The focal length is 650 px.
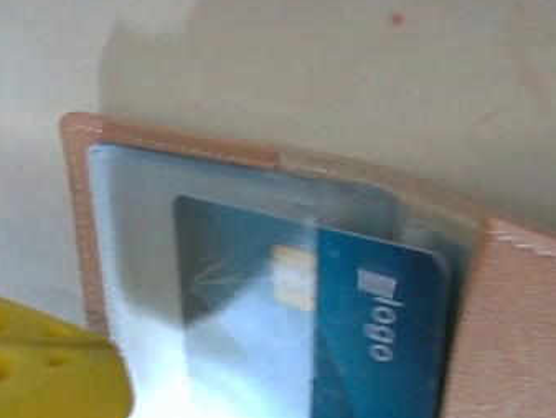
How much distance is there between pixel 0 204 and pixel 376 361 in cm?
13.0

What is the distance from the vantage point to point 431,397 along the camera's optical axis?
0.335 ft

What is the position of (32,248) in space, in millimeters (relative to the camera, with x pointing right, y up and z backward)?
(-70, -12, -185)

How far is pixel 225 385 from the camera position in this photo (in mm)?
130

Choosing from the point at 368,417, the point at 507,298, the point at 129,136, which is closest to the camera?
the point at 507,298

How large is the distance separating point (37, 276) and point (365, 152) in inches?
4.67

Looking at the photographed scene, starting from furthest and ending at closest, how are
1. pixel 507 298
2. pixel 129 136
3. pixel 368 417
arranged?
pixel 129 136 → pixel 368 417 → pixel 507 298

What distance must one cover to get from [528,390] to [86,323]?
0.13 meters

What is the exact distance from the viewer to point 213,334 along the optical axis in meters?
0.13

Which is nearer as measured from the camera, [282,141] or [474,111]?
[474,111]

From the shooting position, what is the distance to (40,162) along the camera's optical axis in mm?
170

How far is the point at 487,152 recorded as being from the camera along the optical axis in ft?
0.32

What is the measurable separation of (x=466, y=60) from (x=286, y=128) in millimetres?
35

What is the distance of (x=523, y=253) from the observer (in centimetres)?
8.7

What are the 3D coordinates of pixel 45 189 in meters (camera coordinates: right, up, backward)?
(-0.061, 0.005, -0.172)

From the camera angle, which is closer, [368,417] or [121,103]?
[368,417]

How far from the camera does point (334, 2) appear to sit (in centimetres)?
10.7

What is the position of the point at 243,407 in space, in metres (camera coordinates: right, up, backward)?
(-0.007, -0.040, -0.129)

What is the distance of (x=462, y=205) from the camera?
103 millimetres

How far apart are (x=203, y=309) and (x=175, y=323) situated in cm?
1.0

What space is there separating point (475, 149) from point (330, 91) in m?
0.03

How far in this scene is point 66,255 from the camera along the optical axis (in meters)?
0.18

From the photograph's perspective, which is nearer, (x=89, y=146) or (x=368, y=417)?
(x=368, y=417)
